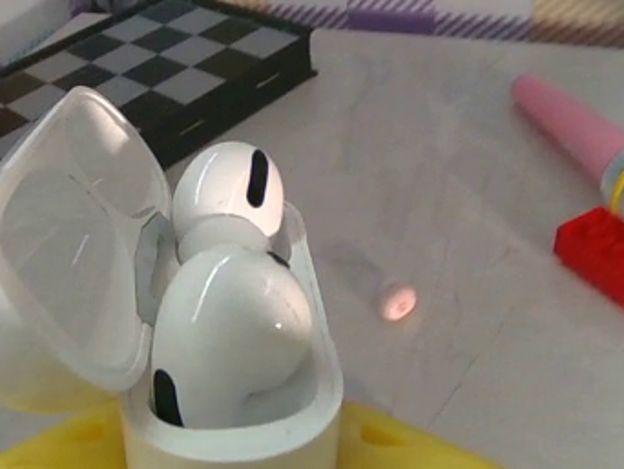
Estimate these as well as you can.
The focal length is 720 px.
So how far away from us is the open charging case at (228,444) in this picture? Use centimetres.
6.0 cm.

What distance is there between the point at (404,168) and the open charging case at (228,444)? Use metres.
0.435 m.

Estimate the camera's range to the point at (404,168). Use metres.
0.486 m.

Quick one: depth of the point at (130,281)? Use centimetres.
7.3 cm.

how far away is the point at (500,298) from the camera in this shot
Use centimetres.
39.3 cm.

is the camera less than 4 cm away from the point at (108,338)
No.

